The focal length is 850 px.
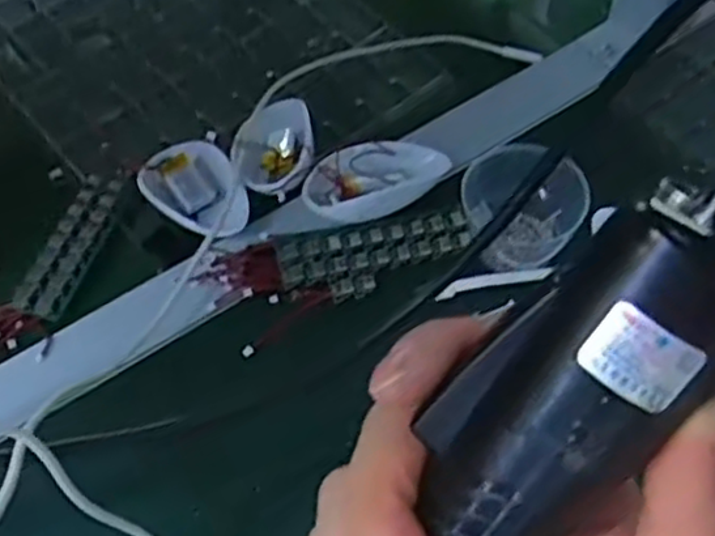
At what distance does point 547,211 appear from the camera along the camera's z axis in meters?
0.48

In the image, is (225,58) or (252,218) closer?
(252,218)

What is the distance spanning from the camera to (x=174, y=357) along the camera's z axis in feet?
1.51

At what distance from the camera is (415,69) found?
57.1 cm

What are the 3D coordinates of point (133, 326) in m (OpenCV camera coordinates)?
(-0.120, 0.031, 0.461)

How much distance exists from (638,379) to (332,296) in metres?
0.30

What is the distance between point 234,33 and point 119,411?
0.929ft

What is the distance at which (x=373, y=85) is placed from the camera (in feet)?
1.87

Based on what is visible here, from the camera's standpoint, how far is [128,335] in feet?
1.50

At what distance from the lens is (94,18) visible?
0.61 meters

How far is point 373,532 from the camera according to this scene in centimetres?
20.3

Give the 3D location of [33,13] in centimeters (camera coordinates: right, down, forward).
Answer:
(-23.2, -18.2, 61.0)

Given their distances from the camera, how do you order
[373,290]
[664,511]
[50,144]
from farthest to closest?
1. [50,144]
2. [373,290]
3. [664,511]

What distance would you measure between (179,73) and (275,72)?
6.5 cm

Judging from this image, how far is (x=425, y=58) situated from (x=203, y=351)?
0.825ft

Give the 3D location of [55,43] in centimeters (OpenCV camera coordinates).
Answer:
(-21.1, -15.6, 59.5)

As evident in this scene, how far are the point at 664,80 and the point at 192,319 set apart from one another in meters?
0.33

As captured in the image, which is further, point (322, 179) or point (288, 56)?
point (288, 56)

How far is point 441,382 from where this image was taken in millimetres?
205

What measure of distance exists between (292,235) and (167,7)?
243mm

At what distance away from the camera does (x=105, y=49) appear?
594mm

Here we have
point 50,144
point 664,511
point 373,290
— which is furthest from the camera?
point 50,144

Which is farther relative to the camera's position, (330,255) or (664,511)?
(330,255)
